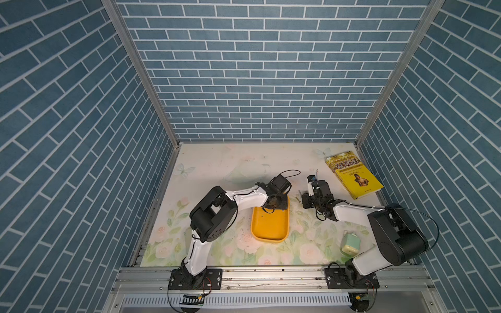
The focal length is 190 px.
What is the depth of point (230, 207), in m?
0.51
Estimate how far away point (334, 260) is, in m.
0.80
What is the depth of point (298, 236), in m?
0.86
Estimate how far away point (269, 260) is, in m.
0.80
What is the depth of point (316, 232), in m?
0.88
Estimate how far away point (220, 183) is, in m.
1.05
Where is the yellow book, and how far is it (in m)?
(359, 182), 1.011 m
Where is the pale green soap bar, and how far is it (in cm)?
(351, 246), 76.5 cm
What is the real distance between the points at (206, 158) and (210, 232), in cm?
71.3
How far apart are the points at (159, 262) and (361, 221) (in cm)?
79.1
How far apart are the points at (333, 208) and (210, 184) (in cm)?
64.7
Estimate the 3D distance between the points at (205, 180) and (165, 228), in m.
0.30
